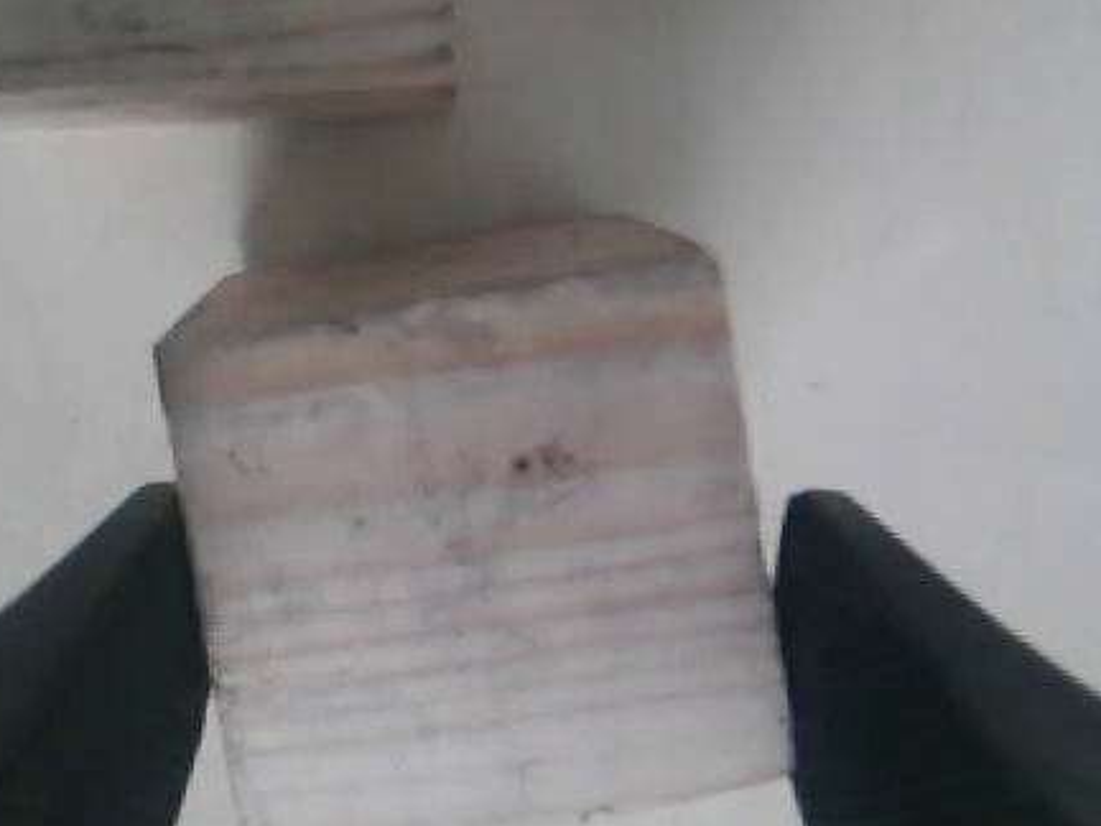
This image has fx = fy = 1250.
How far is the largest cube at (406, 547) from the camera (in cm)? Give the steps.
Real size ≈ 4.7 cm
Edges: (199, 581), (750, 492)
Size in pixels = √((750 - 199)² + (581 - 492)²) = 558 px
Depth = focal length · real size / size in pixels = 1250 · 4.7 / 558 = 10.5 cm
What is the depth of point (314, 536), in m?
0.106
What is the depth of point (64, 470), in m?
0.161
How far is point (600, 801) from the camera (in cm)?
10.9
